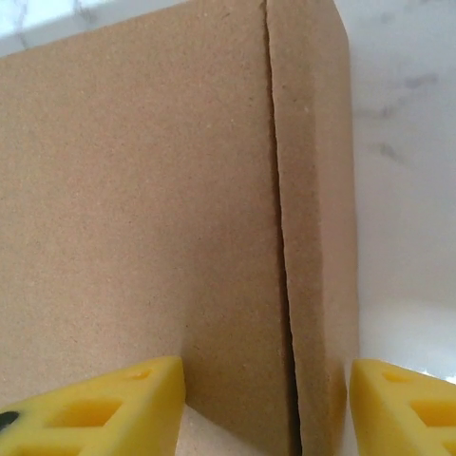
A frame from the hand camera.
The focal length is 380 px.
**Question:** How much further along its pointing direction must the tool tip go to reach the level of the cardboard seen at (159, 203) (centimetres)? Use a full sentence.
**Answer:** Counting only the direction the gripper points, the cardboard seen at (159, 203) is ahead of the jaw tips by 1.6 cm.

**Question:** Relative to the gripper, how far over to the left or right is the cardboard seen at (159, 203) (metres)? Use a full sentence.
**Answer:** Seen from the wrist camera, the cardboard seen at (159, 203) is offset from the fingertips by 0.027 m left.

